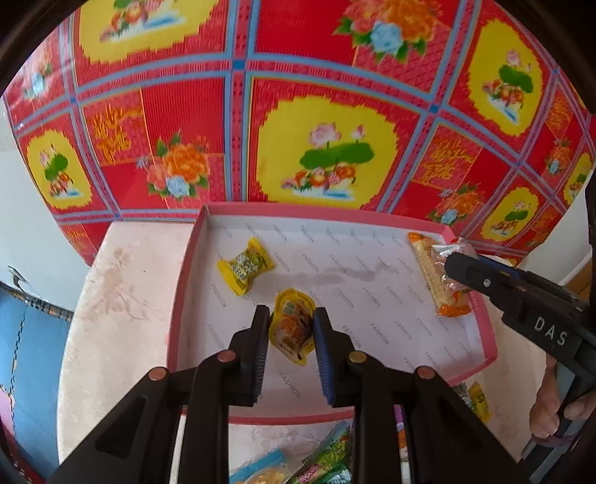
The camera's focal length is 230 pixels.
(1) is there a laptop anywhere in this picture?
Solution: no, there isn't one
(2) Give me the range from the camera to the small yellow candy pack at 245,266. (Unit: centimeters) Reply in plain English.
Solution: Estimated at 17.6 centimeters.
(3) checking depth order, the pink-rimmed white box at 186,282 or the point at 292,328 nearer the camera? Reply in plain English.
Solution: Looks like the point at 292,328.
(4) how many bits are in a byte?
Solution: eight bits
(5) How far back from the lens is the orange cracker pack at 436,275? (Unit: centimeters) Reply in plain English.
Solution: The camera is 19.7 centimeters from the orange cracker pack at 436,275.
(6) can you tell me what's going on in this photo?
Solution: a black gripper is holding a small wrapped item over a shallow white box with a pink rim, with more wrapped snacks around, a red floral sheet behind, and a hand holding another black device at the right.
